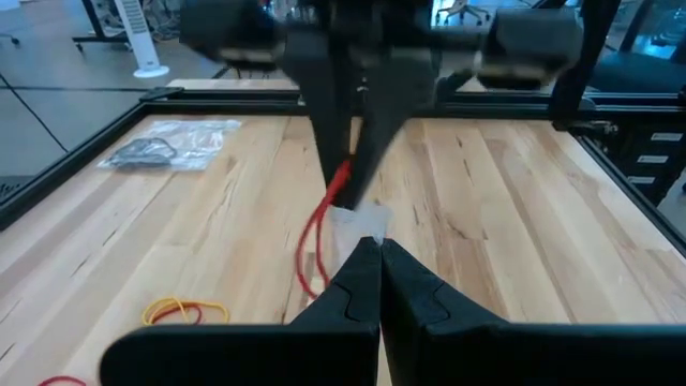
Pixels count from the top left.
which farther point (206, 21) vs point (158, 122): Point (158, 122)
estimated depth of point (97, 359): 26.9 centimetres
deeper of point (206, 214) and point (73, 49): Point (73, 49)
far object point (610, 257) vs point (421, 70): Point (610, 257)
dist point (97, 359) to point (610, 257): 46.8 centimetres
